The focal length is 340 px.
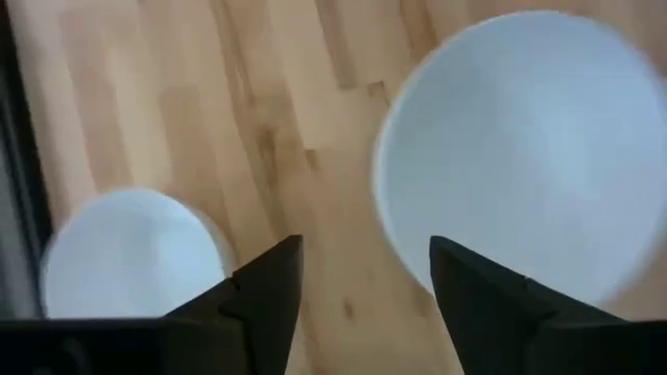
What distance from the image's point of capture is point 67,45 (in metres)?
0.34

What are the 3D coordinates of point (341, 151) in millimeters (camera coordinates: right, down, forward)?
(4, -36, 309)

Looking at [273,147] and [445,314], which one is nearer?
[445,314]

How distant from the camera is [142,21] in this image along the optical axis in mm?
331

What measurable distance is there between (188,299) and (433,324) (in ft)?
0.75

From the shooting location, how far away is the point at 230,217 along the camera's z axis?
1.047ft

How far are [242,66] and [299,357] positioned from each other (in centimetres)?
27.9

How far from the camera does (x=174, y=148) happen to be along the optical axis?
326mm

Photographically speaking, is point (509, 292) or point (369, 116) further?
point (369, 116)

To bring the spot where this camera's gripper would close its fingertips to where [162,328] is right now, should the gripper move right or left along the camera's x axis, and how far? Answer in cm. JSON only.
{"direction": "left", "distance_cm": 2.8}

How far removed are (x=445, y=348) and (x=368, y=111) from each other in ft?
0.73

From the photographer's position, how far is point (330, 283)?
0.31 meters

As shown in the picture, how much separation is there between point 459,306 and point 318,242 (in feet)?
0.76

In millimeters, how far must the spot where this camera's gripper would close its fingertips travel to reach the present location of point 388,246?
200

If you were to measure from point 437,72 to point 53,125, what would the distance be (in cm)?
37.7

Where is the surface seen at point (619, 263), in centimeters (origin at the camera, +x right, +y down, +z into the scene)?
(15.4, 3.9, 18.1)

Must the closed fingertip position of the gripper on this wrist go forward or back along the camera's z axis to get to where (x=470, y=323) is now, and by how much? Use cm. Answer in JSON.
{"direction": "back", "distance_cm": 3.0}

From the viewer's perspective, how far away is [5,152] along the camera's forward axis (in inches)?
12.95

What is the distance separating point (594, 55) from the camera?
17.2 cm

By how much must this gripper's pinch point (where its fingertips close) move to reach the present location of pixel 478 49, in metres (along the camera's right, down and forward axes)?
(0.066, -0.095, 0.069)

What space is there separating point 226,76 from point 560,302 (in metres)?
0.32

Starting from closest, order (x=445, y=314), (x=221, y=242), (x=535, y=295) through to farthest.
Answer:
1. (x=535, y=295)
2. (x=445, y=314)
3. (x=221, y=242)

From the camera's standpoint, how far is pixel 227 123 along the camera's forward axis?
1.052ft

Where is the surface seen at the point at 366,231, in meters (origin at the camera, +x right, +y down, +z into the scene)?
(0.027, 0.037, 0.305)

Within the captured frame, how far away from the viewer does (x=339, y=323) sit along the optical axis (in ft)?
1.01

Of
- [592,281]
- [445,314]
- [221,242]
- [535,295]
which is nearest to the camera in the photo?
[535,295]

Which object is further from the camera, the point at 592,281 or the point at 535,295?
the point at 592,281
